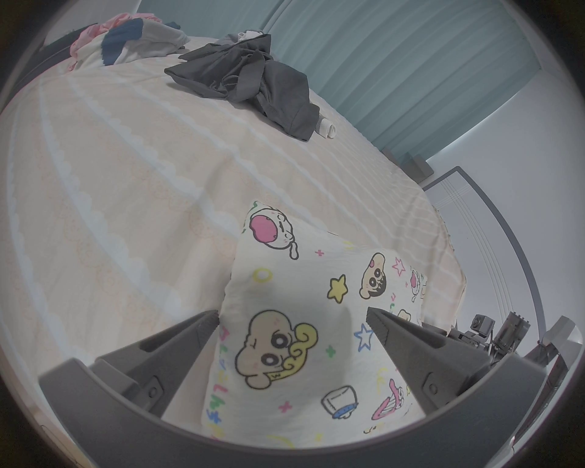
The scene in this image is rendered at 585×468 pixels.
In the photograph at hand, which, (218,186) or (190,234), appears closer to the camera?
(190,234)

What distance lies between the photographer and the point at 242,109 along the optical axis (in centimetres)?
23.4

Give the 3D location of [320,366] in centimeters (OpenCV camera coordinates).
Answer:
(1.8, 8.5, 8.2)

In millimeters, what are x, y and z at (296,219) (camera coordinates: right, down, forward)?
(4, -13, 141)

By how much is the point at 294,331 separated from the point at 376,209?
0.35 m

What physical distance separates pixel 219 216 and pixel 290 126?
0.23 meters

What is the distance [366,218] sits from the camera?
0.29 metres

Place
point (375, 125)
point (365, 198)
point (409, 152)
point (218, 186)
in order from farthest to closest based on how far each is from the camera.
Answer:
point (409, 152) > point (375, 125) > point (365, 198) > point (218, 186)

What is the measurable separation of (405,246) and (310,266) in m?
0.36

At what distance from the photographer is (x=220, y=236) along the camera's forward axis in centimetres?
12.5

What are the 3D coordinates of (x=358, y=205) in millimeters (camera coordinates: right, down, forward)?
(134, -57, 300)

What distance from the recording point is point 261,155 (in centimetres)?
20.0

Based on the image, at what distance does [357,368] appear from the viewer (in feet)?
0.30

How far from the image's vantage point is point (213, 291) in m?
0.10

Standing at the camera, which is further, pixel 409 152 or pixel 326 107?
pixel 409 152

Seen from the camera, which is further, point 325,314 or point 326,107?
point 326,107

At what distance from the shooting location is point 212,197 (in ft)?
0.44

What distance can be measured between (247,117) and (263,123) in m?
0.03

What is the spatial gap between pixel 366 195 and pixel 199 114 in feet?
1.22

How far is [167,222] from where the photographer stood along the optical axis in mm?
103

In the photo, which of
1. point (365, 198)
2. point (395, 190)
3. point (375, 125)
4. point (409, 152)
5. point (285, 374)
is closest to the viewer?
point (285, 374)

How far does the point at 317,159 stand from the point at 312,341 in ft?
0.99

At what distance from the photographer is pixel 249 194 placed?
0.16m
